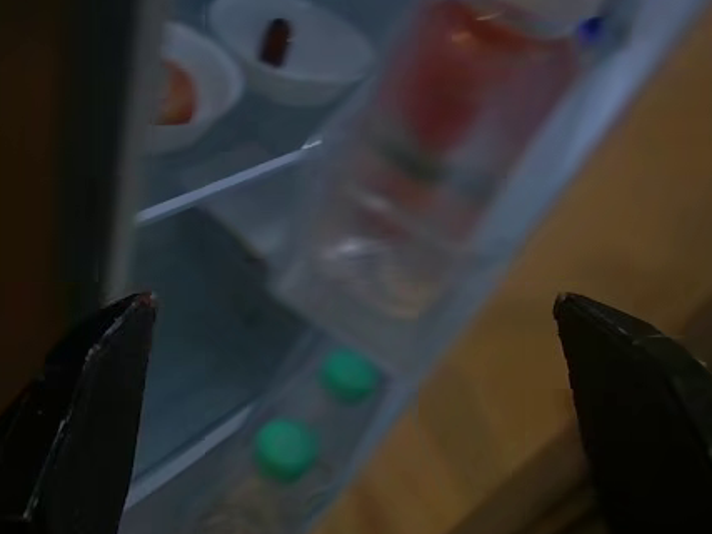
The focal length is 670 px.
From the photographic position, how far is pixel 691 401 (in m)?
0.080

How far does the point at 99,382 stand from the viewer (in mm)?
78

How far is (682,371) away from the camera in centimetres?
8.4

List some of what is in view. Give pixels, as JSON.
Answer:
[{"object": "door-rack bottle", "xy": [447, 139]}]

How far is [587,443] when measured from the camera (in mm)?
101

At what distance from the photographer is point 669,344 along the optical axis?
0.295 feet

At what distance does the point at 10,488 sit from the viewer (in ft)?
0.223

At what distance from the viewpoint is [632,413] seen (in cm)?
8.9

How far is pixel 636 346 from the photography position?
0.089 meters
